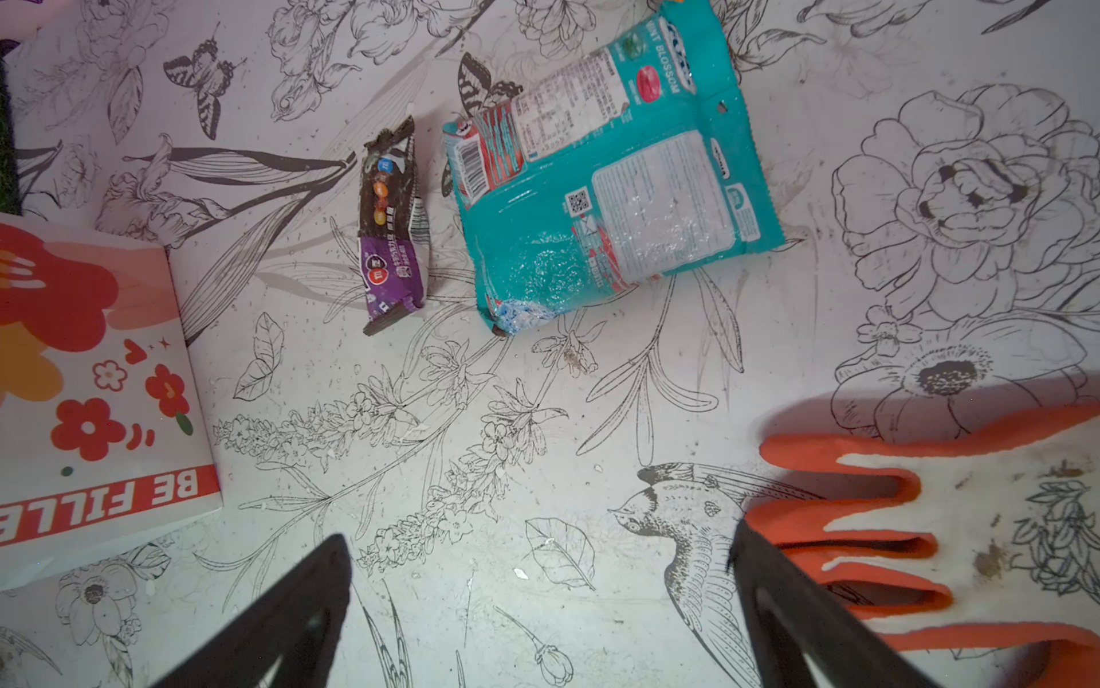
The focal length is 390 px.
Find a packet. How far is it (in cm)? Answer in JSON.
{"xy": [609, 175], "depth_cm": 20.2}
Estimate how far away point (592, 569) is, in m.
0.218
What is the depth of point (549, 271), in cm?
21.5
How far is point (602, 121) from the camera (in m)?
0.203
